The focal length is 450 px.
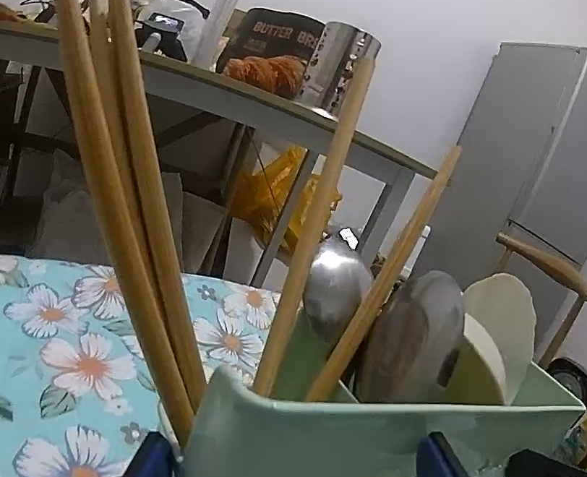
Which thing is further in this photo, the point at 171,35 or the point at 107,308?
the point at 171,35

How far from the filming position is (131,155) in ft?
0.32

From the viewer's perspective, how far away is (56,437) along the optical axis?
20.6 centimetres

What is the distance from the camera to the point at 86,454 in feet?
0.68

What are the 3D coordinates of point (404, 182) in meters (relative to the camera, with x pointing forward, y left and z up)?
(0.740, -0.186, 0.099)

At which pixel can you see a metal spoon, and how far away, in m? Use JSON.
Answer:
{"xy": [336, 287], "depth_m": 0.151}

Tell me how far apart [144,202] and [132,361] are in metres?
0.24

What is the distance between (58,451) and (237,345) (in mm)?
195

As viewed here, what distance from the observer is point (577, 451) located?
1.53m

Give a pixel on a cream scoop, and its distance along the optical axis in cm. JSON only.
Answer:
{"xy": [502, 316], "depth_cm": 19.6}

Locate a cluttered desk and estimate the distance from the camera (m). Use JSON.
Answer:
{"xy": [217, 84], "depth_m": 0.591}

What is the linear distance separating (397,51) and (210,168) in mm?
1087

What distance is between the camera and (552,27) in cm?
210.6

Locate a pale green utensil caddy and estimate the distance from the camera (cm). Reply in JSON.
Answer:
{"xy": [311, 460], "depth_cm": 9.6}

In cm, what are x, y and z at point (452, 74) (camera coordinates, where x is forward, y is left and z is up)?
(207.7, -79.5, 87.1)

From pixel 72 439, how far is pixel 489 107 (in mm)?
2292

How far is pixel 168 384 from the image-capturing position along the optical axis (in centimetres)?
10.2

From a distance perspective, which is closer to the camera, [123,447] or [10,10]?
[123,447]

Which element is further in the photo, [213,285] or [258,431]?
[213,285]

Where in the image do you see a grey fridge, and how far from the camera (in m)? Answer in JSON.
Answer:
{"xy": [556, 150], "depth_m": 1.614}

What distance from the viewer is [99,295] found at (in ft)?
1.17

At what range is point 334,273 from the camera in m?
0.15
